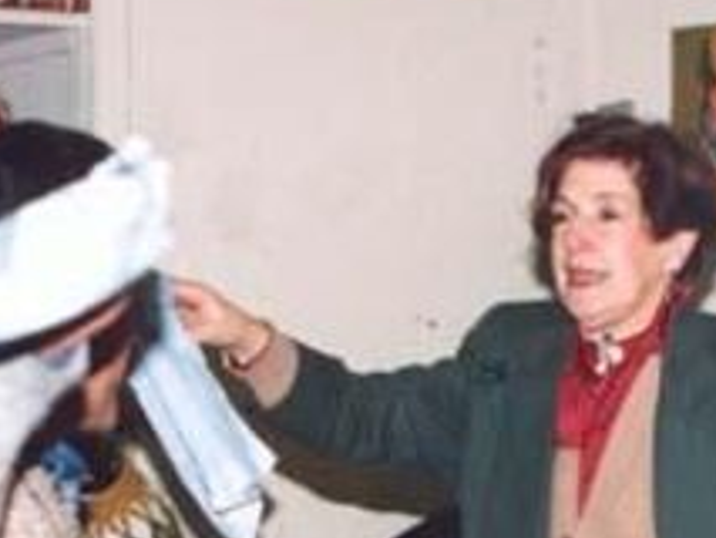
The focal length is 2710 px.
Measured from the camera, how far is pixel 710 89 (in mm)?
4191

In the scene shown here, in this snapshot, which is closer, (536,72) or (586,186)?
(586,186)

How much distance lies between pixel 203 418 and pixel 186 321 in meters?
0.52

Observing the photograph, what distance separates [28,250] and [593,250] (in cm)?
141

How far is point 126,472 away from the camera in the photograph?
2955 mm

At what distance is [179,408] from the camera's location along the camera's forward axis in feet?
7.52

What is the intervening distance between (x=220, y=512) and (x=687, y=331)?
29.7 inches

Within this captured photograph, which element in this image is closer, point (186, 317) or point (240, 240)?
point (186, 317)

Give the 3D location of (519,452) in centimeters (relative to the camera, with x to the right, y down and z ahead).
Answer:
(18, 20, 297)

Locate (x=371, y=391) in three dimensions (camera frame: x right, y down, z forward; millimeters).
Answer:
(15, 140, 3095)

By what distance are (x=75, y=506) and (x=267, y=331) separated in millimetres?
644

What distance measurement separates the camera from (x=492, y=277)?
421 centimetres

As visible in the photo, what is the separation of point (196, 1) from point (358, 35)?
28cm

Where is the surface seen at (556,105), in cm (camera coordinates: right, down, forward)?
(31, -26, 428)

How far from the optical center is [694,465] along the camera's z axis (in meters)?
2.86

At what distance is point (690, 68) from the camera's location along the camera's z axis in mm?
4216

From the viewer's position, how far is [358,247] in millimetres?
4062

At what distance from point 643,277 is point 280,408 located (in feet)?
1.41

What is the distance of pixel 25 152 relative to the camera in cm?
189

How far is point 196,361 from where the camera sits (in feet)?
7.48

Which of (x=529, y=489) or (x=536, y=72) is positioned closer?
(x=529, y=489)
